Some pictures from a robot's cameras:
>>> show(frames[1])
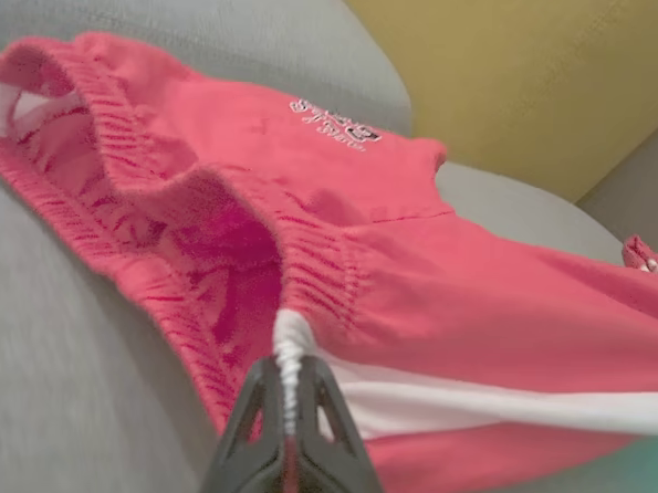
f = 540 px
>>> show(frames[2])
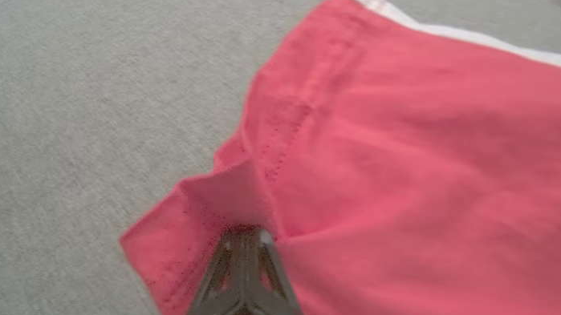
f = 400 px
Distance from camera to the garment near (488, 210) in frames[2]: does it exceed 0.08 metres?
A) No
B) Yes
B) Yes
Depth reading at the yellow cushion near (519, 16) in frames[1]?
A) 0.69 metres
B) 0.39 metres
A) 0.69 metres
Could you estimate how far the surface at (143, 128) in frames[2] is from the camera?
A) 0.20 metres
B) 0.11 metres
A) 0.20 metres
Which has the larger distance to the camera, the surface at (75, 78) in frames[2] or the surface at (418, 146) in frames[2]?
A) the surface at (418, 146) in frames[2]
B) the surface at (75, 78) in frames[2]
B) the surface at (75, 78) in frames[2]
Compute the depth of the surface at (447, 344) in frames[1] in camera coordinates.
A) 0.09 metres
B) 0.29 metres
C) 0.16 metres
C) 0.16 metres
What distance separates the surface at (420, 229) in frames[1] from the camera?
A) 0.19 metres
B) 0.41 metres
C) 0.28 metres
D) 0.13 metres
A) 0.19 metres
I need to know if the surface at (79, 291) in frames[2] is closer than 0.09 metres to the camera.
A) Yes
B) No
B) No
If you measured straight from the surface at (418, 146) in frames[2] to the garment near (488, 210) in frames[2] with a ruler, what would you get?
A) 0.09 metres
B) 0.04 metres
B) 0.04 metres
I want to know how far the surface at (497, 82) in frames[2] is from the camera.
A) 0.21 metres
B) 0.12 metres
A) 0.21 metres
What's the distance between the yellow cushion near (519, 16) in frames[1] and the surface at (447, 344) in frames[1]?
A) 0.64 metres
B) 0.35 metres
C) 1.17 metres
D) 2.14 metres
A) 0.64 metres
